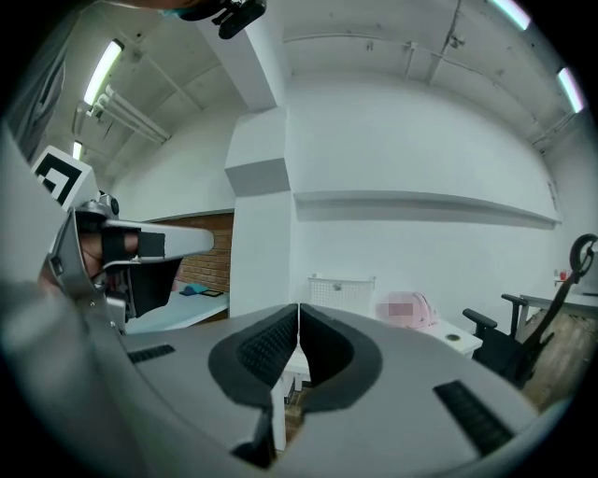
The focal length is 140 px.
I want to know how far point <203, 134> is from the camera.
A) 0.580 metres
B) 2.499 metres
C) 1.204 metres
C
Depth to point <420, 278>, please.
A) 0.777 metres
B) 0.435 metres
A
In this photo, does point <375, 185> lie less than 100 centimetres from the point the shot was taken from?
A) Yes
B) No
A
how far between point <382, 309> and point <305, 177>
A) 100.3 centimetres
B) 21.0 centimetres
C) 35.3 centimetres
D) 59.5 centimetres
A
